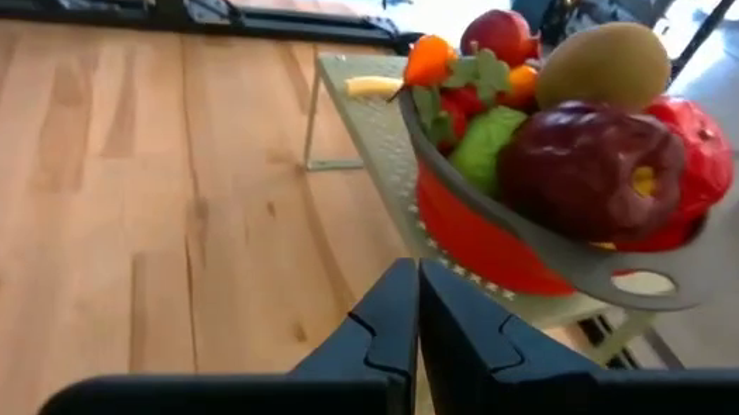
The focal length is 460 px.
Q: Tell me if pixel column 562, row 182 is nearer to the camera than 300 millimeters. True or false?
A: true
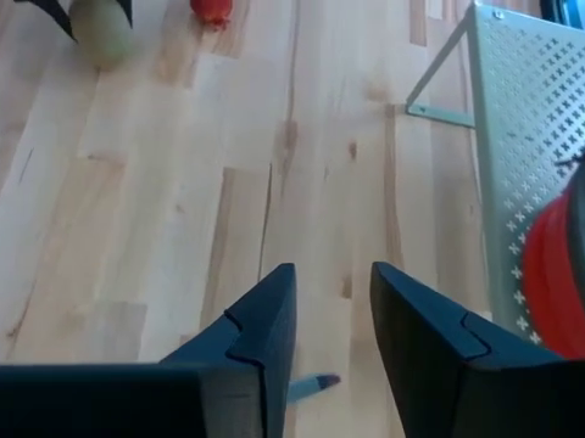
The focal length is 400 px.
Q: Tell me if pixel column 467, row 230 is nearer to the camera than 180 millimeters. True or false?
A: false
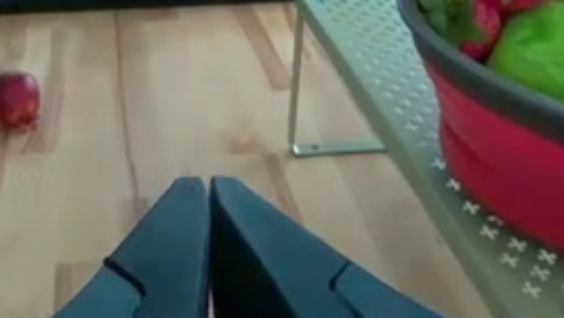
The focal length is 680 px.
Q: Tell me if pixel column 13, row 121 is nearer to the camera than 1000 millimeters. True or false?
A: true
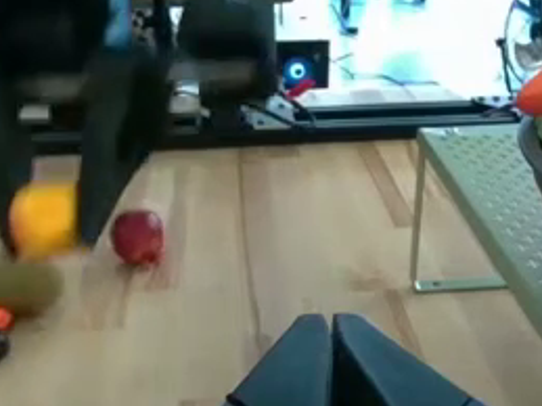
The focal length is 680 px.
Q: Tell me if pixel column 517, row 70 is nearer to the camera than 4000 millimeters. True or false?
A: true
